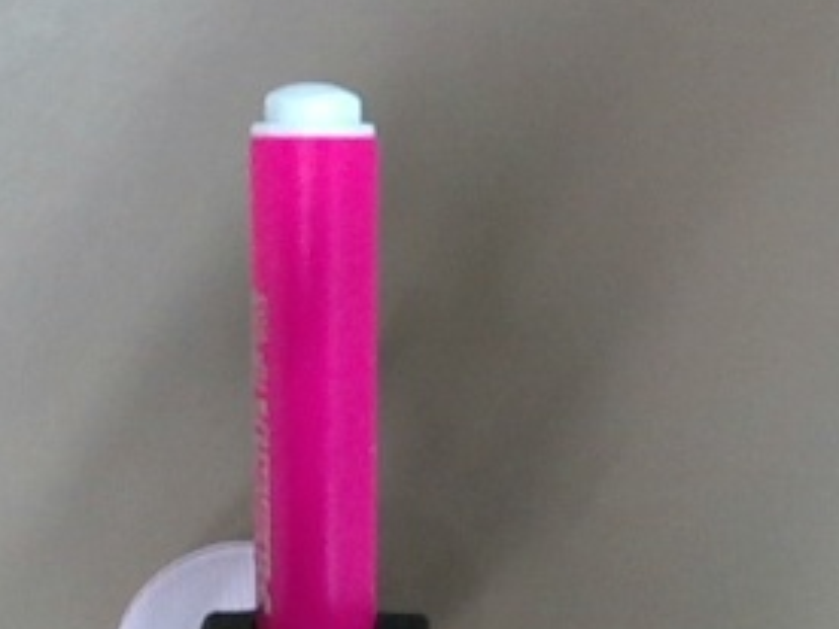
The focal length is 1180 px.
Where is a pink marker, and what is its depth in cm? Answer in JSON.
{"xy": [311, 150], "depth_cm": 12.8}
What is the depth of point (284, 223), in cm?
12.9
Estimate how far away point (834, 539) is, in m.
0.403
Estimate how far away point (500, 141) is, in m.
0.363
